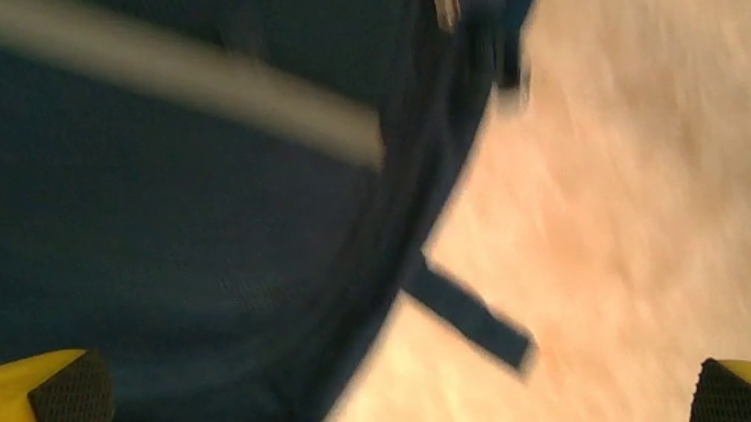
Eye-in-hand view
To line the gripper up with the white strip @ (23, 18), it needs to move 103 mm to the left.
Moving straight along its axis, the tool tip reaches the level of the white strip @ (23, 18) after 91 mm.
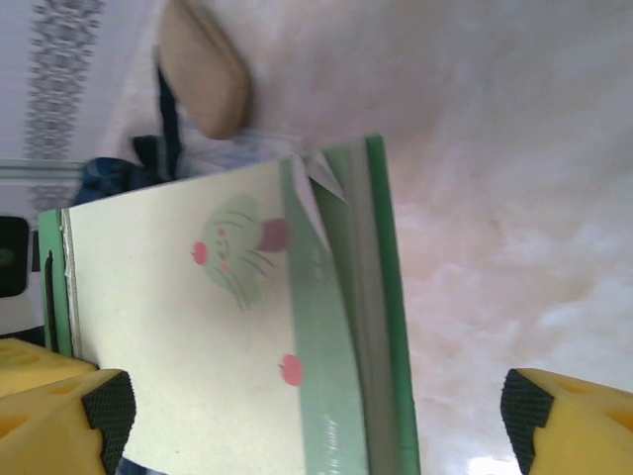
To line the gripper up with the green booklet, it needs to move 20 mm to the left.
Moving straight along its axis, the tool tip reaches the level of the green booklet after 17 mm.
